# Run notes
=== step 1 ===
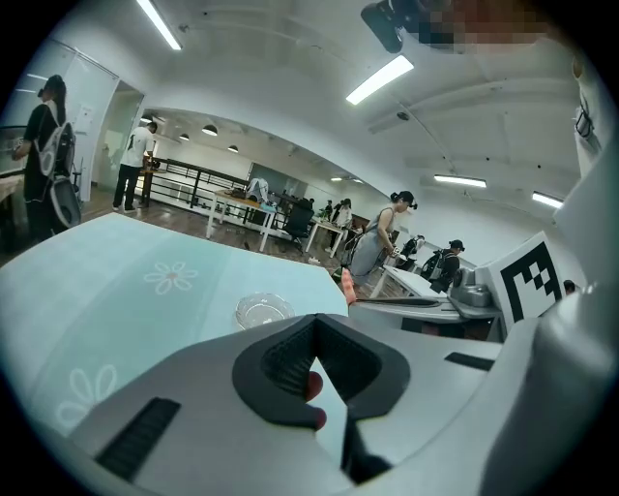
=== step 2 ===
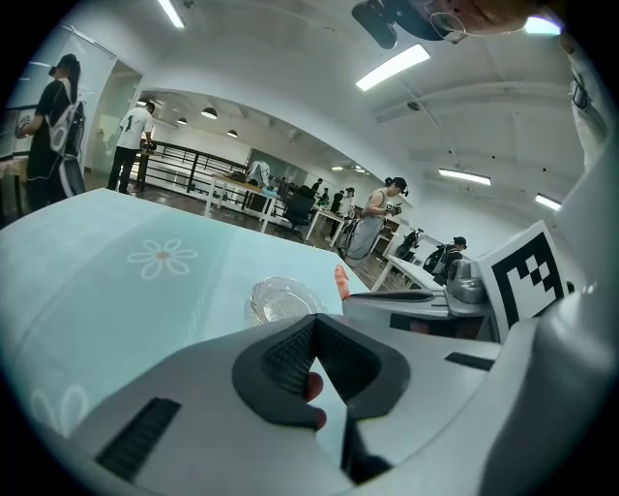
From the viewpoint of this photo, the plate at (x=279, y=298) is 0.30 m away.
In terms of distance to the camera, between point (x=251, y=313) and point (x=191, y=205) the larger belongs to point (x=191, y=205).
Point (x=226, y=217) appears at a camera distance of 2.19 m.
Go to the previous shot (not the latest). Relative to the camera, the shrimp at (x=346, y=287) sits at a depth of 0.17 m.
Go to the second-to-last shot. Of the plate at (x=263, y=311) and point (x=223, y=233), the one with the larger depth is point (x=223, y=233).
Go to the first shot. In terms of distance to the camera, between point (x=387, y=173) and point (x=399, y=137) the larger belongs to point (x=387, y=173).
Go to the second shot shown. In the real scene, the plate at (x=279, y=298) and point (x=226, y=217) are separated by 2.38 m, point to point.
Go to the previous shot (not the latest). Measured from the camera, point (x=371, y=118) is 2.45 m away.
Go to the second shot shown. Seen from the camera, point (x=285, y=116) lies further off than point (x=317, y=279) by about 1.68 m.
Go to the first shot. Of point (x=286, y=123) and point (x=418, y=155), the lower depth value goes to point (x=286, y=123).
